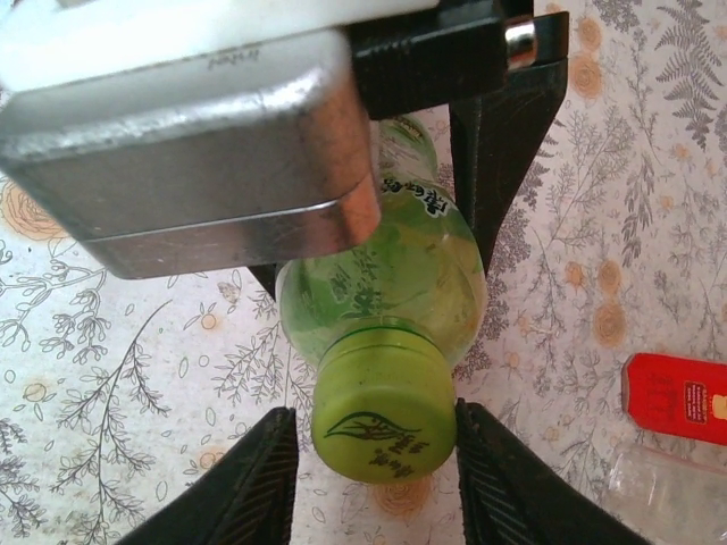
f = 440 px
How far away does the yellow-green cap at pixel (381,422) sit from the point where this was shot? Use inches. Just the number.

3.3

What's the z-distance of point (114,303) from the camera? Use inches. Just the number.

9.3

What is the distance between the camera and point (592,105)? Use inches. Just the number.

15.0

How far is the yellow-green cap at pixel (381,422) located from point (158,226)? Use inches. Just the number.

2.1

